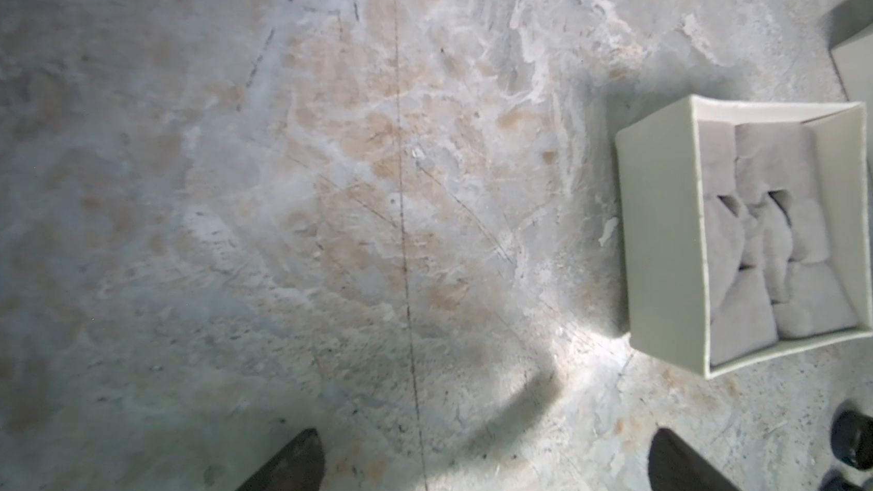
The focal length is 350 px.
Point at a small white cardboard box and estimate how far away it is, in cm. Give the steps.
Position in the image: (646, 193)
Endpoints: (624, 240), (867, 229)
Size in the image = √((867 − 624)² + (240 − 229)²) = 243 px
Physical size ≈ 8.1 cm
Depth = focal length × physical size / size in the image = 350 × 8.1 / 243 = 11.7 cm
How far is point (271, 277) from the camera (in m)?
0.09
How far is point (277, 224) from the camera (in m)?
0.09
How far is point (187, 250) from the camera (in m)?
0.09
